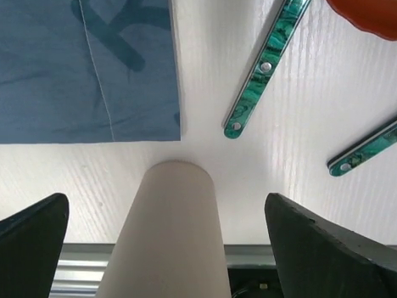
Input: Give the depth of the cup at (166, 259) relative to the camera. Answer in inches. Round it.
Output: 7 inches
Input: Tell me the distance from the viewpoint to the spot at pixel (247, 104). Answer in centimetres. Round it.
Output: 21 centimetres
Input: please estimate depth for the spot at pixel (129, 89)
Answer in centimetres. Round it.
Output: 21 centimetres
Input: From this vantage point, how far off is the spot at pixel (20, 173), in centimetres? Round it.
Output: 27 centimetres
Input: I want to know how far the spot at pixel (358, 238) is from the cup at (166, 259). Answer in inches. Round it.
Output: 4 inches
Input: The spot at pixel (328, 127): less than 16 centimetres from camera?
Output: no
